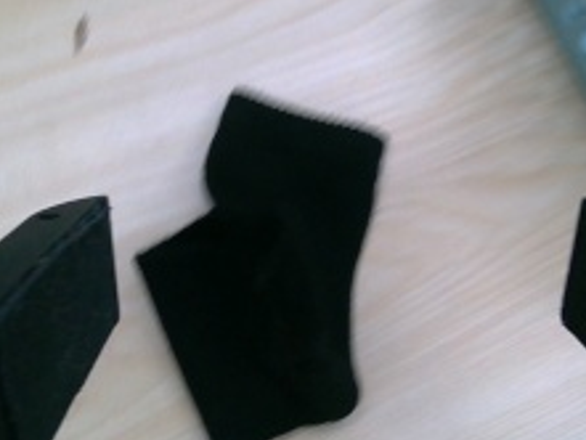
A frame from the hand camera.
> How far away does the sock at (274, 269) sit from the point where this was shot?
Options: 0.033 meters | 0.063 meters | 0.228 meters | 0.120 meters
0.228 meters
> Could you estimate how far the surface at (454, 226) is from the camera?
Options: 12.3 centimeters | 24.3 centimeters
24.3 centimeters
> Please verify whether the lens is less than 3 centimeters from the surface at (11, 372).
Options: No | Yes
No
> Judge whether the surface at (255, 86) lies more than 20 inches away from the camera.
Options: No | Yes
No
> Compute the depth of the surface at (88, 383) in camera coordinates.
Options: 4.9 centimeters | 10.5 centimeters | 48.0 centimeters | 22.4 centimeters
22.4 centimeters
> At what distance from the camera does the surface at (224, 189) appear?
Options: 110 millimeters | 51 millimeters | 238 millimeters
238 millimeters
